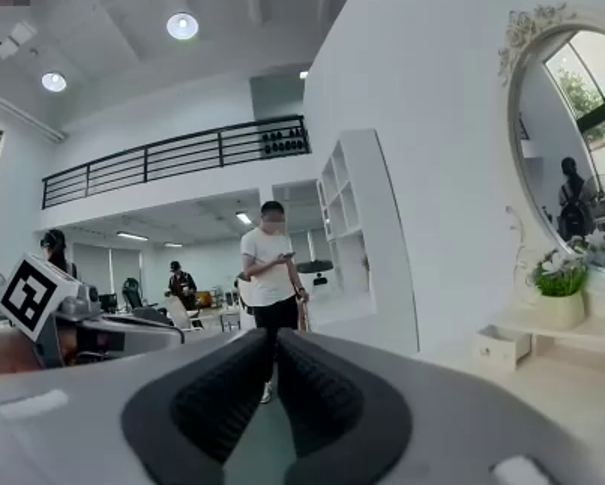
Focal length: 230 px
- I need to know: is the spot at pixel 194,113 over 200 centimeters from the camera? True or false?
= True
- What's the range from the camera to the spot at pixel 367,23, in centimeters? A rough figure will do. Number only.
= 105
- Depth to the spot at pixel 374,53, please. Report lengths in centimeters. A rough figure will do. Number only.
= 111
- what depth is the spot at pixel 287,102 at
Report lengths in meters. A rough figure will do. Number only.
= 4.32
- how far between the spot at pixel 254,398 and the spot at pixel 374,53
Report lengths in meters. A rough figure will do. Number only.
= 1.67
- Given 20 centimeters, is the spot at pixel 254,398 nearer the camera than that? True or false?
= True
